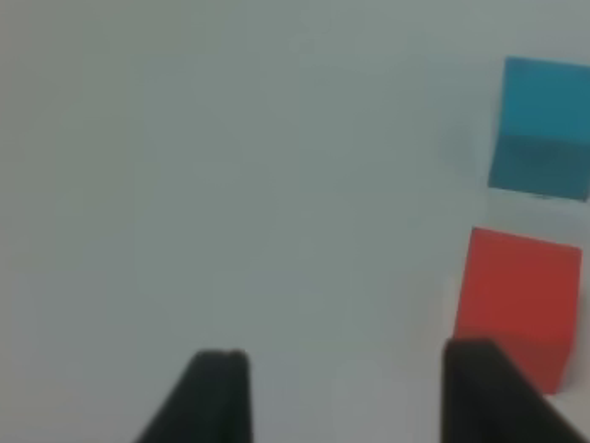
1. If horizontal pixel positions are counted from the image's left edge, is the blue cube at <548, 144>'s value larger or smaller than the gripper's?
Larger.
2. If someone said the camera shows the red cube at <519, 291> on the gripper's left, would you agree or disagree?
Disagree.
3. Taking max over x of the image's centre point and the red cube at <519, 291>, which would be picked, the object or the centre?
The object.
